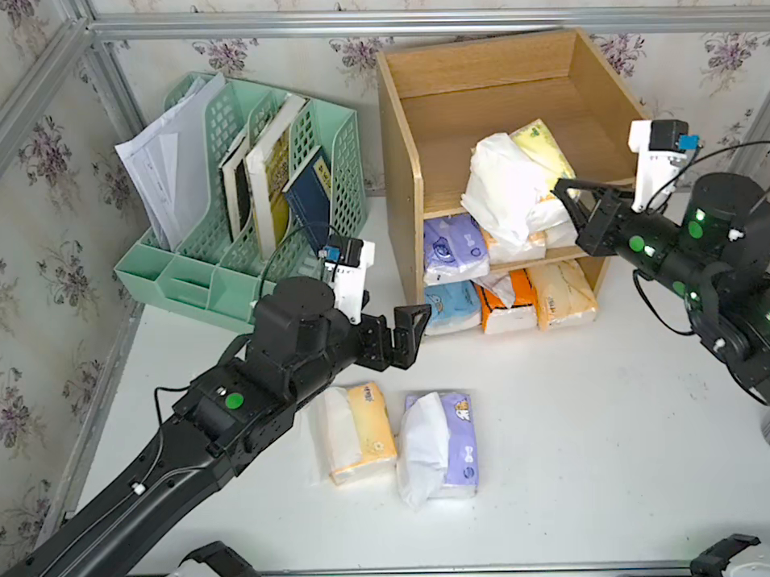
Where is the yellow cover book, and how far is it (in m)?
(268, 162), 0.918 m
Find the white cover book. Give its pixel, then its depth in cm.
(235, 169), 97.4 cm
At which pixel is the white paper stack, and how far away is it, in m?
(169, 163), 0.931 m
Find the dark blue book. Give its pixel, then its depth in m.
(310, 193), 1.030 m
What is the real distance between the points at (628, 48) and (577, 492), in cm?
74.4
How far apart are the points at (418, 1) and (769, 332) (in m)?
0.746
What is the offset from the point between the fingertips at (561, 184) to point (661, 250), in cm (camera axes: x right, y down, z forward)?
7.3, 7.4, -10.1
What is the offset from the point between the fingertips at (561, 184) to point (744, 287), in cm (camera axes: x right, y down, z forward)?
12.2, 10.6, -15.8
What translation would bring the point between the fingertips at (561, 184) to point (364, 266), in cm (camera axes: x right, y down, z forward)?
-21.9, 9.2, -3.4
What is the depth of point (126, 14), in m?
0.952
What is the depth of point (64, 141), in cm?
93.4
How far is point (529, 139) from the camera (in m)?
0.698
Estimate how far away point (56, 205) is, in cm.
92.4
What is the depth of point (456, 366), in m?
0.983
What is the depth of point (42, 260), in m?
0.886
